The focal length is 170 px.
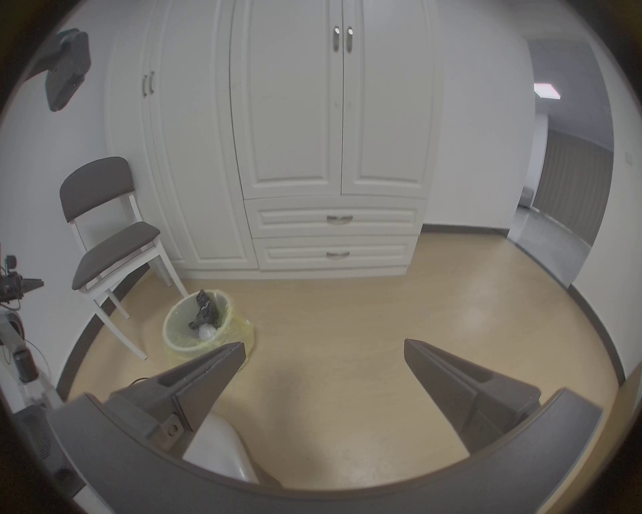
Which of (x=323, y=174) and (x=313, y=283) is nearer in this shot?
(x=323, y=174)

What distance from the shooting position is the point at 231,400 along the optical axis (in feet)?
1.39

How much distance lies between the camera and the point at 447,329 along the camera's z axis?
2.047 feet

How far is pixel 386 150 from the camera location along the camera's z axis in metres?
0.56

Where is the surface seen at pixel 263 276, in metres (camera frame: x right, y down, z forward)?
(-0.311, 0.099, 0.902)

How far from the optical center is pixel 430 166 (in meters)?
0.59

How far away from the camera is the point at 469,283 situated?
847mm

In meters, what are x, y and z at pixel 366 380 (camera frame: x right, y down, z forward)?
(0.149, 0.407, 0.491)

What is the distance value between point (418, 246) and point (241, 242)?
1196 mm

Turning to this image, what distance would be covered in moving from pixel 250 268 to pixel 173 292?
52.2 centimetres

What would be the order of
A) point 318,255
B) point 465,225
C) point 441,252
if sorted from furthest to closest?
point 465,225
point 441,252
point 318,255

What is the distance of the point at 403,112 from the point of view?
47.8 centimetres

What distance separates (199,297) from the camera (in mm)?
480

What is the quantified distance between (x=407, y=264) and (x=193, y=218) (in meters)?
1.10

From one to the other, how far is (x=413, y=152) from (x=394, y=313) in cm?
67.7

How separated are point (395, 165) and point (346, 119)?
0.831 ft

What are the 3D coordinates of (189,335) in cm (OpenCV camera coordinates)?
(-42.5, 25.0, 44.4)

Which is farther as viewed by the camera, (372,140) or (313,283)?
(313,283)

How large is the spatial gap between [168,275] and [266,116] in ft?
3.54

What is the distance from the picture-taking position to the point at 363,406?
1.387 feet

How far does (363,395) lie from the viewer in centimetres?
45.2

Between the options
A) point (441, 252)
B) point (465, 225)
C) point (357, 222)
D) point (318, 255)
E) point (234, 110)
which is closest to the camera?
point (234, 110)

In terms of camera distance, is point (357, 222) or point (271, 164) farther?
point (357, 222)
